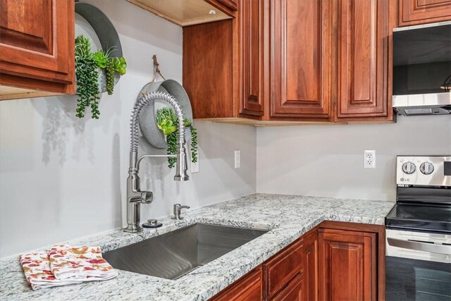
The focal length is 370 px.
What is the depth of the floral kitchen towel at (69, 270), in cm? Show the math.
Edges: (22, 271), (106, 260)
Real size ~ 23.0 cm
Size in pixels = sqrt((106 - 22)**2 + (271 - 260)**2) = 85 px
Depth = focal length * real size / size in pixels = 370 * 23.0 / 85 = 100.1 cm
